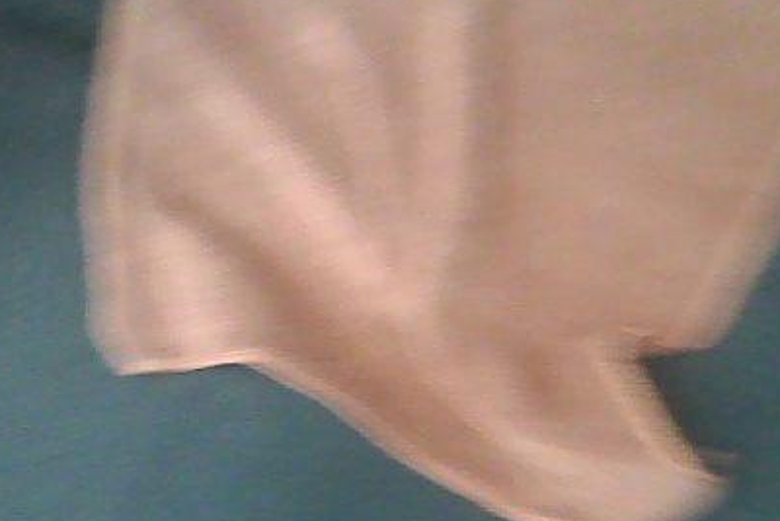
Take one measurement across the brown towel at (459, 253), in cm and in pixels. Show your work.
Real size ≈ 29.5 cm
Edge pixels: (90, 253), (765, 253)
Size in pixels = 765 − 90 = 675 px
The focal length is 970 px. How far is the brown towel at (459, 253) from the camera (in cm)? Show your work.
Depth = focal length × real size / size in pixels = 970 × 29.5 / 675 = 42.4 cm
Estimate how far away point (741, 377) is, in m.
0.388
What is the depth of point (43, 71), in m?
0.473
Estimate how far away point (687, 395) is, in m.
0.392
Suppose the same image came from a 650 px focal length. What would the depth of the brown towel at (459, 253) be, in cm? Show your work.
Depth = focal length × real size / size in pixels = 650 × 29.5 / 675 = 28.4 cm
